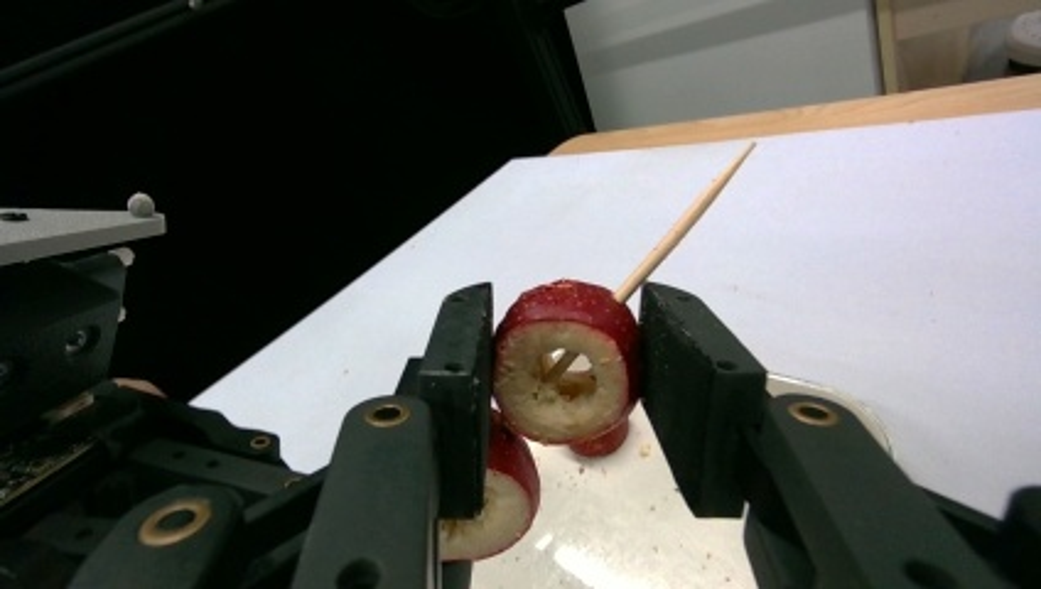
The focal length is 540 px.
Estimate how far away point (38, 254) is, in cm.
11.5
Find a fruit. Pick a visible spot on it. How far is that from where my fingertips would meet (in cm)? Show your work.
Where the fingertips would meet: pixel (561, 325), depth ≈ 11.2 cm
Fruit: pixel (565, 317), depth ≈ 8.4 cm
Ahead = object depth - fingertip depth = 8.4 - 11.2 = -2.8 cm
Right of the fingertips ≈ -0.2 cm
Down from the fingertips ≈ -0.3 cm
Straight-line distance = sqrt(ahead^2 + right^2 + down^2) = sqrt((-2.8)^2 + (-0.2)^2 + (-0.3)^2) = 2.8 cm
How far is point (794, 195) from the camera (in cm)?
32.3
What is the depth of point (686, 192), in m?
0.387
